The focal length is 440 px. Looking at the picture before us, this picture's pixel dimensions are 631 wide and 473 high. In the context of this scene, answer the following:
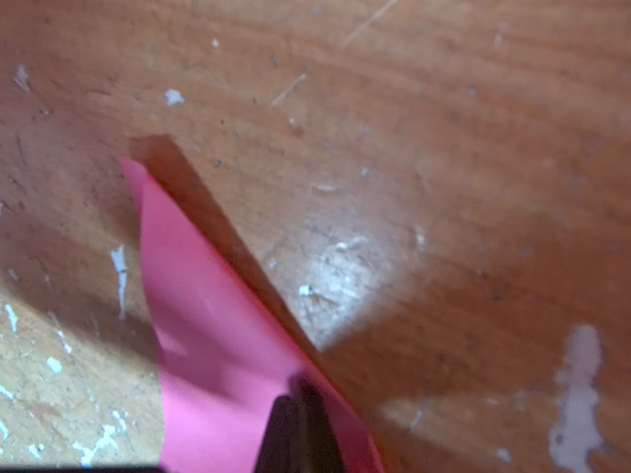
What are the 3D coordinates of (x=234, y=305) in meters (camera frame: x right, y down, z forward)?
(-0.018, 0.014, 0.100)

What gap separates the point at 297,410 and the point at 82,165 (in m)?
0.077

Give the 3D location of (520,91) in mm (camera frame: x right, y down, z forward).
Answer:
(31, -21, 65)

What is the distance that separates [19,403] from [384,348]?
144 millimetres

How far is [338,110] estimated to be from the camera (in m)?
0.077

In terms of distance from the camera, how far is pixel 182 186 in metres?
0.098

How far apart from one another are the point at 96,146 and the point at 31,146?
0.086 feet

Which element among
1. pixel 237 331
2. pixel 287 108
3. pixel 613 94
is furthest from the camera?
pixel 237 331

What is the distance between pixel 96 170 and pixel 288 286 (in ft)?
0.189

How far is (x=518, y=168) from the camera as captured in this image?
0.226 ft

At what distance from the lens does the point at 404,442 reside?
0.096m

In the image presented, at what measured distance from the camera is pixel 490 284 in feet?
0.253

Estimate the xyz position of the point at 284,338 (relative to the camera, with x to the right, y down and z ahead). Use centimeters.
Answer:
(-0.7, 2.0, 9.9)

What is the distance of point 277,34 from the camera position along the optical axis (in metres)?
0.077

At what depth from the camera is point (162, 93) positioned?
92 mm

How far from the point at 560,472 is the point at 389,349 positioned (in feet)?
0.111

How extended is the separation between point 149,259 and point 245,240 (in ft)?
0.094

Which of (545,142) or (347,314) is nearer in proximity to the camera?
(545,142)

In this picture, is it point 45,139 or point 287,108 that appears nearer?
point 287,108

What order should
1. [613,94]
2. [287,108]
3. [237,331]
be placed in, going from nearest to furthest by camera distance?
1. [613,94]
2. [287,108]
3. [237,331]

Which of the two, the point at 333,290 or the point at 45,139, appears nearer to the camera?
the point at 333,290

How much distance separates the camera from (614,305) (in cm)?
7.0

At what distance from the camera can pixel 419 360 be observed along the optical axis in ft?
0.289
